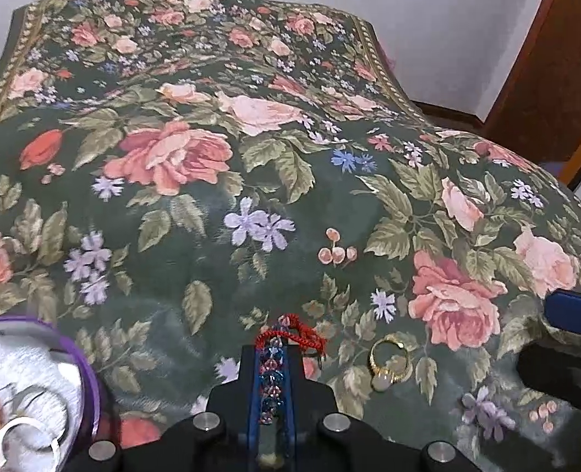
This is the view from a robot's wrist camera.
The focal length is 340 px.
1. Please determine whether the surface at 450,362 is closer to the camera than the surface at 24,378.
No
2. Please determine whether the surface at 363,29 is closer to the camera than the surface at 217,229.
No
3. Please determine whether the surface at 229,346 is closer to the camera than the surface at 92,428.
No
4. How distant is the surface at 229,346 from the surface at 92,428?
The direct distance between the surface at 92,428 and the surface at 229,346 works out to 2.4 inches.
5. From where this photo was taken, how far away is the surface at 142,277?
The estimated depth of the surface at 142,277 from the camera is 4.8 inches.
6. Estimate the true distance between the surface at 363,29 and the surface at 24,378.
The distance of the surface at 363,29 from the surface at 24,378 is about 32.8 inches.
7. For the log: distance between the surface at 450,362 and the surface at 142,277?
The Euclidean distance from the surface at 450,362 to the surface at 142,277 measures 5.5 inches.
